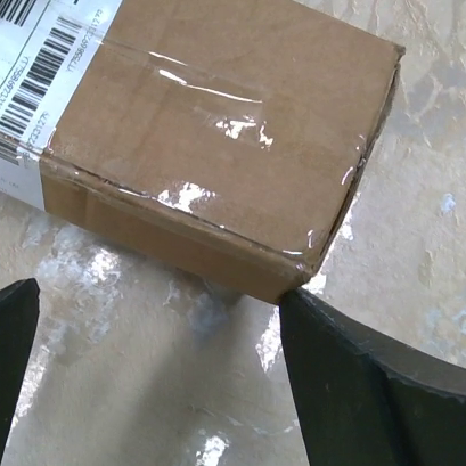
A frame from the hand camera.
Hit the label located at [8, 74] from its right side, as seen in the image: would it move toward the picture's middle?
Answer: No.
Scanning this image left to right, as in English, would you reach the label located at [8, 74] before or after the centre?
Answer: Before.
